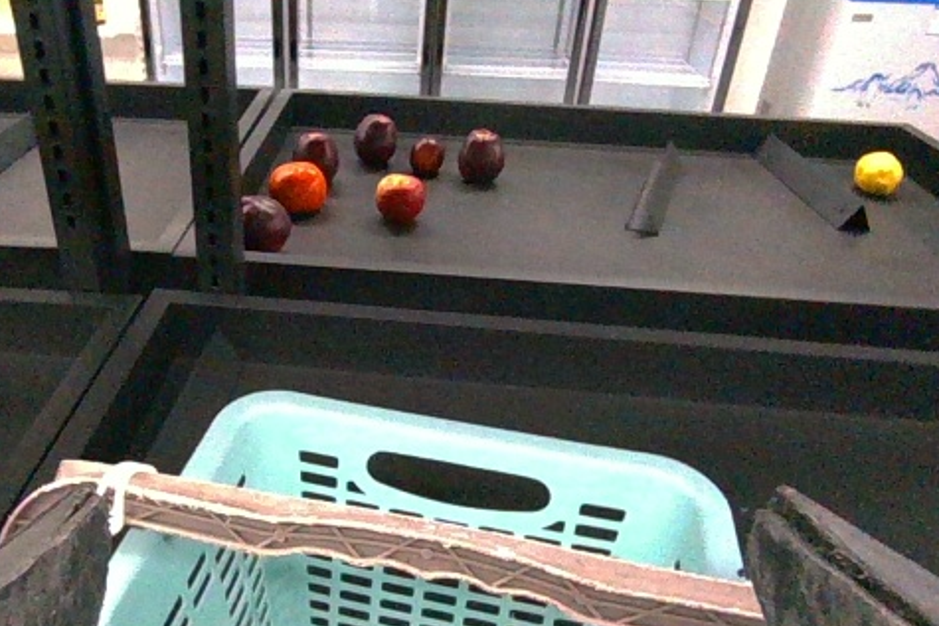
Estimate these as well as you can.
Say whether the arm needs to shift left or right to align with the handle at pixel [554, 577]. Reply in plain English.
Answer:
For alignment with the handle at pixel [554, 577], the direction of travel is right.
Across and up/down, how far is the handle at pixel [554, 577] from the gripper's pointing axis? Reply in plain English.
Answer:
The alignment correction needed for the handle at pixel [554, 577] in the end effector's frame is 58 mm to the right and 131 mm down.
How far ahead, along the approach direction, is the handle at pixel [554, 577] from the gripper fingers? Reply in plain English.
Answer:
Projected onto the approach axis, the distance from the fingertips to the handle at pixel [554, 577] comes to 112 mm.
